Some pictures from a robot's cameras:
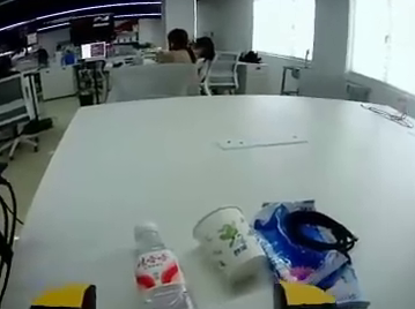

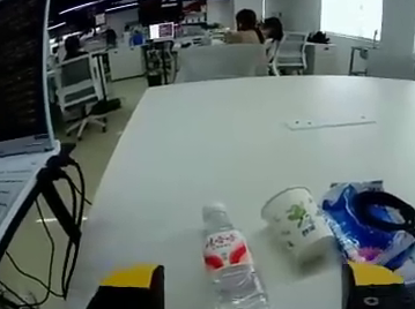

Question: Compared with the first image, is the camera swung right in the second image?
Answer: no

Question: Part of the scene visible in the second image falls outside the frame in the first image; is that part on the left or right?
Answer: left

